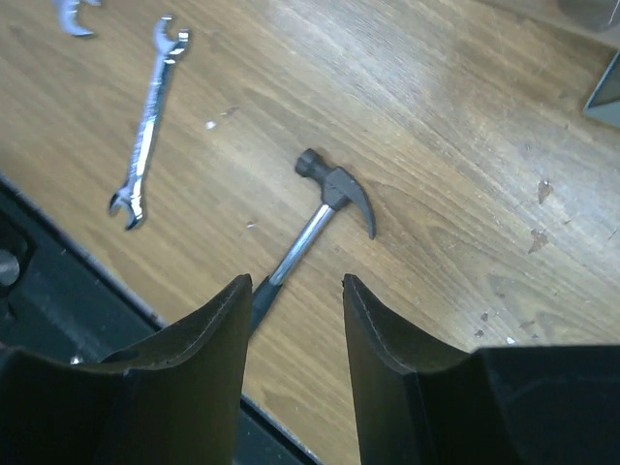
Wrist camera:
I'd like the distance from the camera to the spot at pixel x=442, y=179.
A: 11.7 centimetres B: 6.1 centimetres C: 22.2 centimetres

C: 22.2 centimetres

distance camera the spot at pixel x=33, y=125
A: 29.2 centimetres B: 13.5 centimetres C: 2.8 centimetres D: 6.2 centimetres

A: 29.2 centimetres

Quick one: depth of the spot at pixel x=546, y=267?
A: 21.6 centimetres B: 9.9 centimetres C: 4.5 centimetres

A: 21.6 centimetres

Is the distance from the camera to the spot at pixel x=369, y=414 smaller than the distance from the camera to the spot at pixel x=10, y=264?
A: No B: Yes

B: Yes

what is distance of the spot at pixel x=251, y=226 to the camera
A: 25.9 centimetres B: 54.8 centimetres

A: 25.9 centimetres

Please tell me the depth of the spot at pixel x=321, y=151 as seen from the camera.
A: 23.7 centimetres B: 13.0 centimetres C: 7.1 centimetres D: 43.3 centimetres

A: 23.7 centimetres

